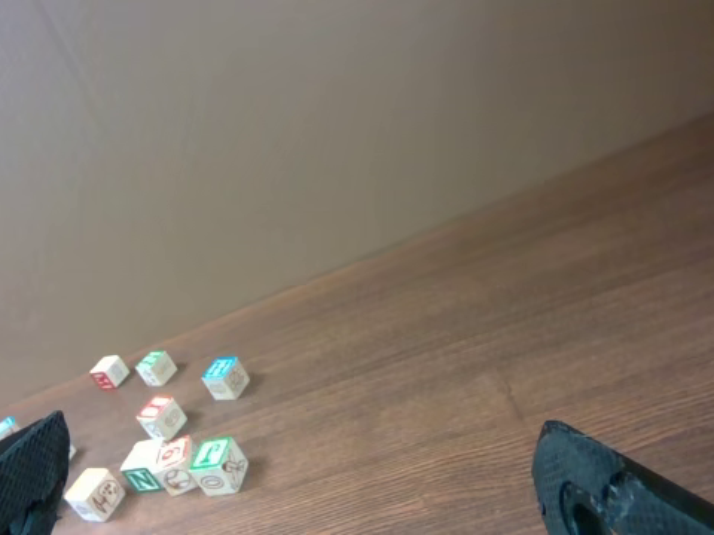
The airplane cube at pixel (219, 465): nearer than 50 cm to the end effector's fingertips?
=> Yes
